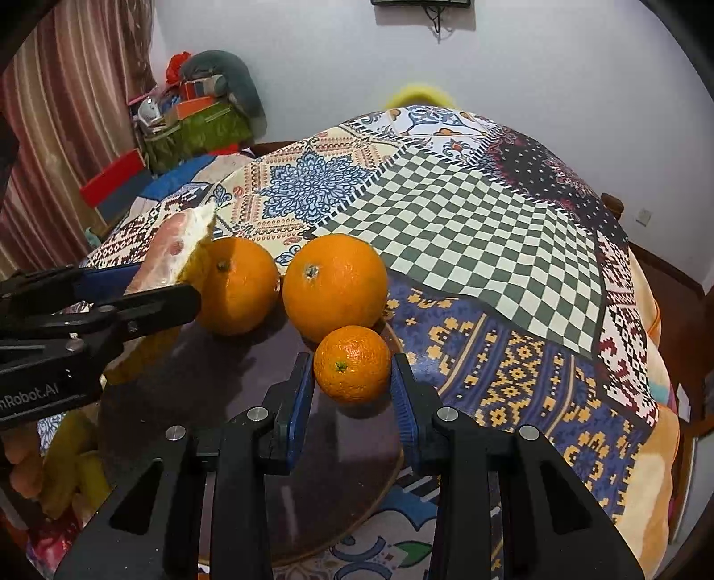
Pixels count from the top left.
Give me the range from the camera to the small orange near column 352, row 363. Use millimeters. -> 106mm or so.
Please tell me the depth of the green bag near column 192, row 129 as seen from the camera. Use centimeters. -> Depth: 103.6cm.
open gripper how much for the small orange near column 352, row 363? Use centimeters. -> About 3.2cm.
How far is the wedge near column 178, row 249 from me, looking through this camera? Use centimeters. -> It's 12.0cm away.
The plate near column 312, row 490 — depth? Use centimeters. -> I'd estimate 9.8cm.
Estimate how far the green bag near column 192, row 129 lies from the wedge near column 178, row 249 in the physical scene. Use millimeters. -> The distance is about 1407mm.
